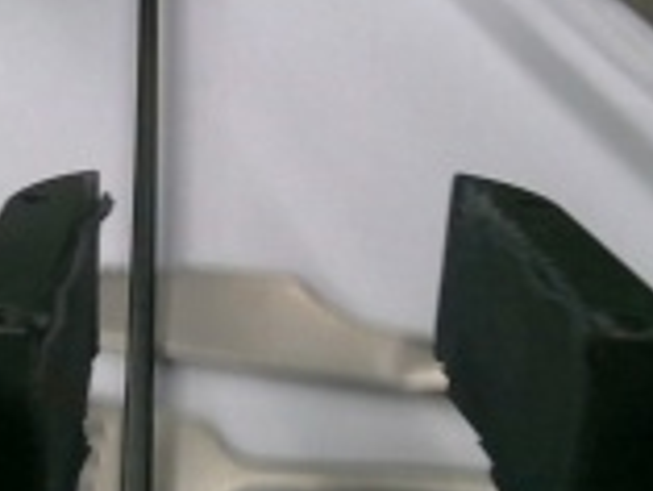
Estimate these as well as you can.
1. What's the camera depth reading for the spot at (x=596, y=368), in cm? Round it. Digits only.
7
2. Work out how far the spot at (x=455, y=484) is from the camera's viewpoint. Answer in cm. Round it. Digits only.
17
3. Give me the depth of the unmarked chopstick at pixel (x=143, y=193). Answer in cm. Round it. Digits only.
20
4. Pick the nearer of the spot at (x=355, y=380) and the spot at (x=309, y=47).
spot at (x=355, y=380)
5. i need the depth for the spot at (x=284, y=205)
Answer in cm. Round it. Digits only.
20
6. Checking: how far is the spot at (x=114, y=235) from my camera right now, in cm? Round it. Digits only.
20
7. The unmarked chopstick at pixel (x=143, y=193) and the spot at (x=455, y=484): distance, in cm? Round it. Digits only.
9
